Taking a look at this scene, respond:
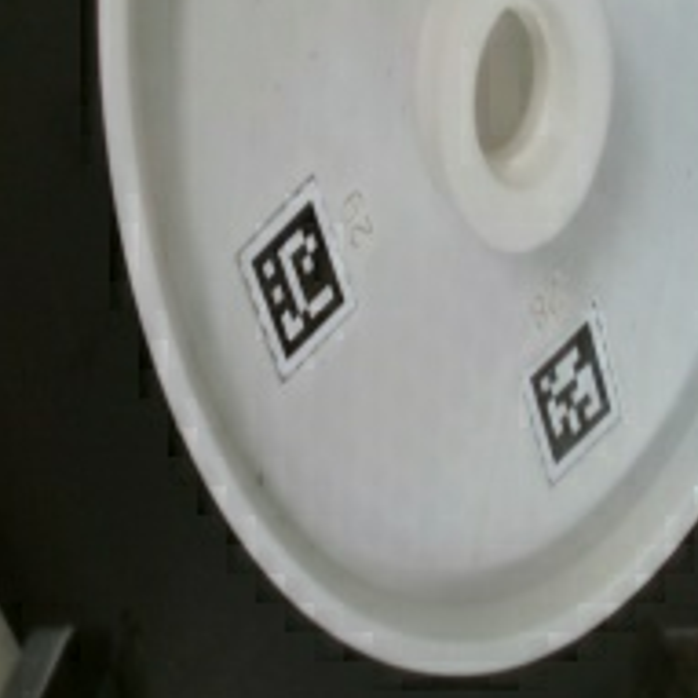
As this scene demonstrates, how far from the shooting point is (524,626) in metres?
0.20

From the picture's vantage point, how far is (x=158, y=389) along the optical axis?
17.1 cm

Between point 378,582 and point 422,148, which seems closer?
point 422,148

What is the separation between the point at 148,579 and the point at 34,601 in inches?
1.34

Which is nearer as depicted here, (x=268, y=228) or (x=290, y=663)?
(x=268, y=228)

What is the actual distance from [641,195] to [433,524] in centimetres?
8.4

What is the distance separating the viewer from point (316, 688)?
0.20 m

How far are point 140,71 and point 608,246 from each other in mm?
135

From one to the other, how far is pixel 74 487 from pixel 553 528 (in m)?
0.15

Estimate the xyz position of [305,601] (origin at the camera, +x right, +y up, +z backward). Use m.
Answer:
(-0.013, -0.041, -0.167)

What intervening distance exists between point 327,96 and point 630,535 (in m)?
0.13

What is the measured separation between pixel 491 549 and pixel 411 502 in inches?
1.16

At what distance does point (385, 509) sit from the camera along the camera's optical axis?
18.3 centimetres

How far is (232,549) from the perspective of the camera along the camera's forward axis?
0.598 feet

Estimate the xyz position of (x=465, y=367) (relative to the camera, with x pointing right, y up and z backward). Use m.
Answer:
(0.036, -0.003, -0.177)

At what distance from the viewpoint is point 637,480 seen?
0.611ft

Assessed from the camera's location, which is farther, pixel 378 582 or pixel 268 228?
pixel 378 582

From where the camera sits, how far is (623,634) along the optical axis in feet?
0.67

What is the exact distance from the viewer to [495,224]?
0.14 metres

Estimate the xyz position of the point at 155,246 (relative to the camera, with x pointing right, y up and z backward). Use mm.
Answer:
(-52, 15, -156)

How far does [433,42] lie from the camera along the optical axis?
0.15m
